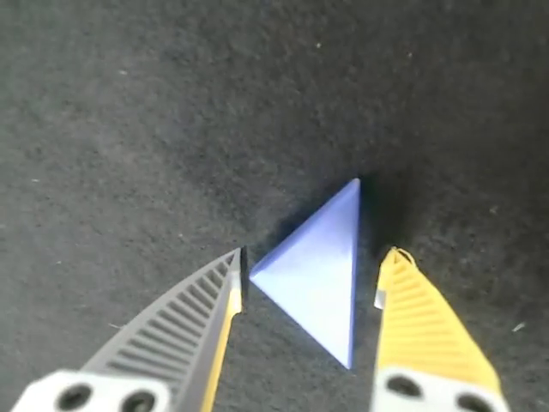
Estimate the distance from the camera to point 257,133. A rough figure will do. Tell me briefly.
Somewhere near 0.12 m.

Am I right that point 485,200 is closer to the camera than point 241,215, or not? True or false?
True.

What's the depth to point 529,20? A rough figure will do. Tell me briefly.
Around 0.09 m.

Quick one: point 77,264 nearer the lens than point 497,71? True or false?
False.

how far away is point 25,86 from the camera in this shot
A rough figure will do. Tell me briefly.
0.14 m or so.

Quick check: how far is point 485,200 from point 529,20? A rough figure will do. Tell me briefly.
Just about 0.05 m.

